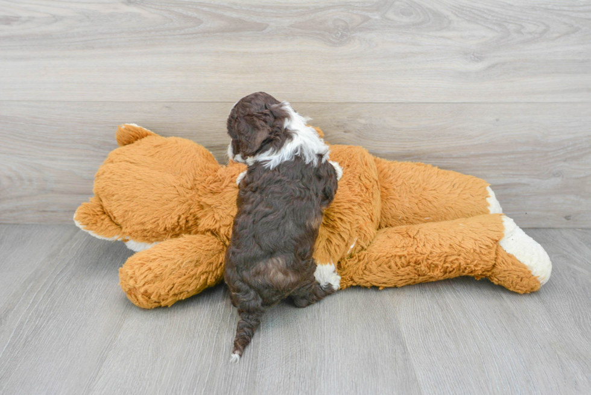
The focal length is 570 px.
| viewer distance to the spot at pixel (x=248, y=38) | 854 mm. |
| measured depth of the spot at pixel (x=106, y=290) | 811 mm. |
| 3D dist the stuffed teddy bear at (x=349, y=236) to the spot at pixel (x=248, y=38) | 334 mm. |
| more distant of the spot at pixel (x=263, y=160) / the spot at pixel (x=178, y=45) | The spot at pixel (x=178, y=45). |
